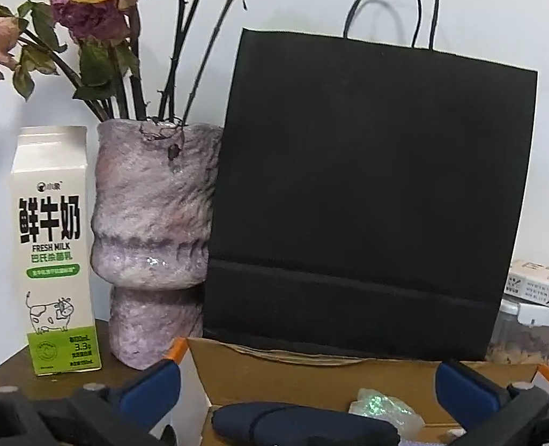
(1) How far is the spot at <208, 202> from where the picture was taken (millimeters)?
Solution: 363
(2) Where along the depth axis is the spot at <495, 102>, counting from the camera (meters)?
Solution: 0.277
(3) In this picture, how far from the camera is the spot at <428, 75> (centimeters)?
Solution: 29.1
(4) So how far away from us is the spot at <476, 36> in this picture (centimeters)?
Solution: 37.7
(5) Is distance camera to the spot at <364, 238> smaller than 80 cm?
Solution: yes
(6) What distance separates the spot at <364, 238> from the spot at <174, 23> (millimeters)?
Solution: 340
